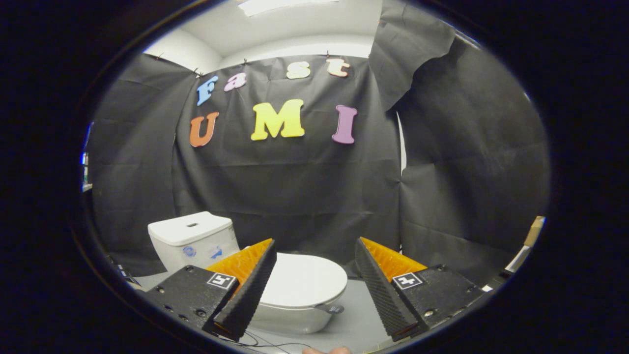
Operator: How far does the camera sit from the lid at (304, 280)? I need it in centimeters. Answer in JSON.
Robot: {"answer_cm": 40.9}
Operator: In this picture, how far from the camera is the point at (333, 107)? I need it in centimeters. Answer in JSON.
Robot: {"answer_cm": 100.6}
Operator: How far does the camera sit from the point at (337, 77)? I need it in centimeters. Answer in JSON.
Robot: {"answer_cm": 97.9}
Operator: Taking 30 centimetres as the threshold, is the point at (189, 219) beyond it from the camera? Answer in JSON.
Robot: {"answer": true}
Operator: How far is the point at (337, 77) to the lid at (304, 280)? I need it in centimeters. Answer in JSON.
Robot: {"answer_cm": 141.7}
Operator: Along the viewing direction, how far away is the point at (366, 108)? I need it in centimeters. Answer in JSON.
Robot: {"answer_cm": 100.6}
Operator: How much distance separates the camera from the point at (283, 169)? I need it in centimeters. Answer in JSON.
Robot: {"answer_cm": 102.0}
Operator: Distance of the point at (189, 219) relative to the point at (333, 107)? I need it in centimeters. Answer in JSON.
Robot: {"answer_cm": 114.8}
